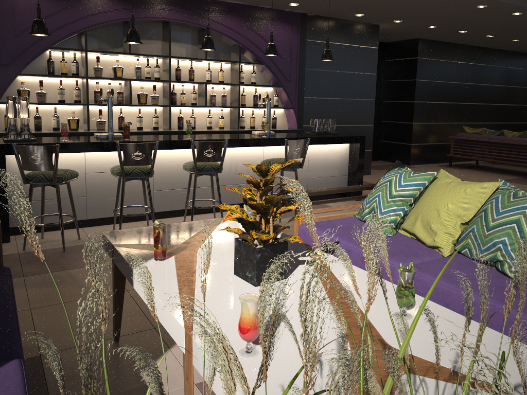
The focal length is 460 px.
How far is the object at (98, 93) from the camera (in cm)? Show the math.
Edges: (97, 81), (98, 103)
Real size ≈ 29.1 cm
Apparent size = √((98 - 97)² + (103 - 81)²) = 22 px
Depth = focal length × real size / apparent size = 460 × 29.1 / 22 = 608.5 cm
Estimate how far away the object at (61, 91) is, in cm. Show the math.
Edges: (60, 79), (61, 103)
Real size ≈ 30.7 cm
Apparent size = √((61 - 60)² + (103 - 79)²) = 24 px
Depth = focal length × real size / apparent size = 460 × 30.7 / 24 = 588.4 cm
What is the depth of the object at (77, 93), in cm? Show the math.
Edges: (77, 80), (77, 103)
Real size ≈ 30.2 cm
Apparent size = 103 - 80 = 23 px
Depth = focal length × real size / apparent size = 460 × 30.2 / 23 = 604.0 cm
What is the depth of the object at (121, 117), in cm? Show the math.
Edges: (121, 108), (121, 130)
Real size ≈ 30.3 cm
Apparent size = 130 - 108 = 22 px
Depth = focal length × real size / apparent size = 460 × 30.3 / 22 = 633.5 cm
